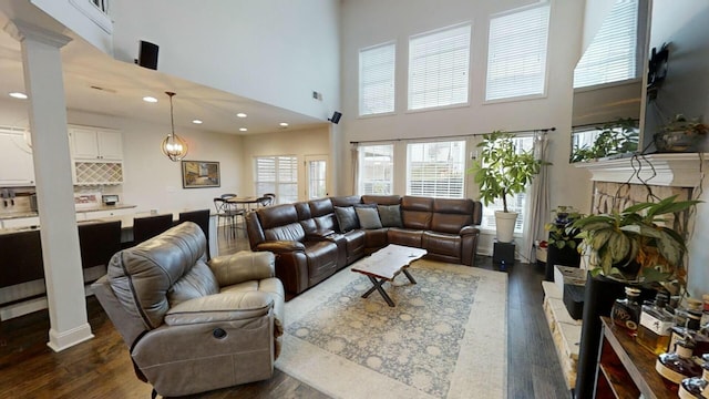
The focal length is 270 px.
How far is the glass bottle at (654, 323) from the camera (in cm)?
111.0
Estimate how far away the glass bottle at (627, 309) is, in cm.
125.0
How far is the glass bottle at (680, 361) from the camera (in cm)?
94.6
